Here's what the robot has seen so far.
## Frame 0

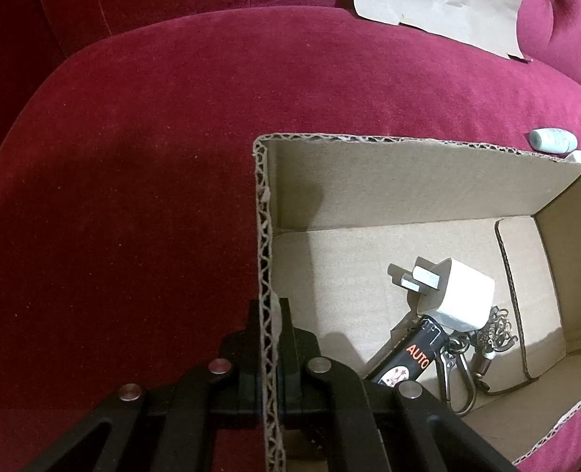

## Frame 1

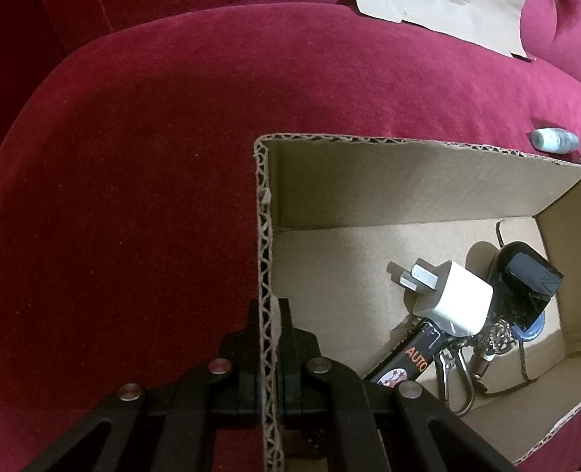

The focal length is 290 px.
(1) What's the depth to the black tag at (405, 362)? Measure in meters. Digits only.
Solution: 0.113
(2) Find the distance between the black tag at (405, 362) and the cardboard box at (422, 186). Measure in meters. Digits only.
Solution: 0.077
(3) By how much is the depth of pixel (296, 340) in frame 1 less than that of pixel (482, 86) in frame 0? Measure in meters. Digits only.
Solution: 0.128
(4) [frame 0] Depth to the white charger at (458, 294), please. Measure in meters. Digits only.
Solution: 0.112
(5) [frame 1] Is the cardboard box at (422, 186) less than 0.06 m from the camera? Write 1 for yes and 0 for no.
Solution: 0
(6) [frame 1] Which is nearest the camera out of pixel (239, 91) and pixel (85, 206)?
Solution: pixel (85, 206)
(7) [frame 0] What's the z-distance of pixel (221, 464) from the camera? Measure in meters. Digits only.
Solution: 0.099
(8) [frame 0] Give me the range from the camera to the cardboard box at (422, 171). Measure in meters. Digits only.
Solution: 0.107
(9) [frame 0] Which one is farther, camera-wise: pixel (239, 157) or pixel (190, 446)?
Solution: pixel (239, 157)
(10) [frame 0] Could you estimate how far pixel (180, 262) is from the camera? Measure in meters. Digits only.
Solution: 0.137
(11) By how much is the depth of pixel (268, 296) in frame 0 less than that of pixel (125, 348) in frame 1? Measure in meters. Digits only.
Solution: 0.046
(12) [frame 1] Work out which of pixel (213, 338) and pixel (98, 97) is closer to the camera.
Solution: pixel (213, 338)
